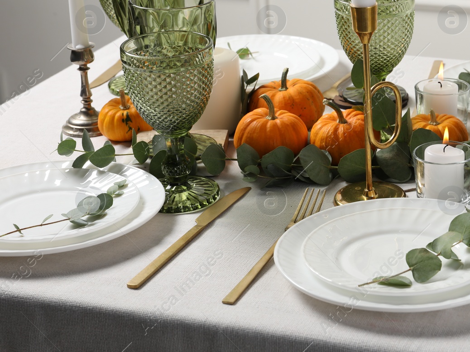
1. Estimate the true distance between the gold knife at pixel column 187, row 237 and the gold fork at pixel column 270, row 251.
Just about 9.5 cm.
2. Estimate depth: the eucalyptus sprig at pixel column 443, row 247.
Maybe 99.1 cm.
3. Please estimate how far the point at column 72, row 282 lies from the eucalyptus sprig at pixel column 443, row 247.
~36.0 cm
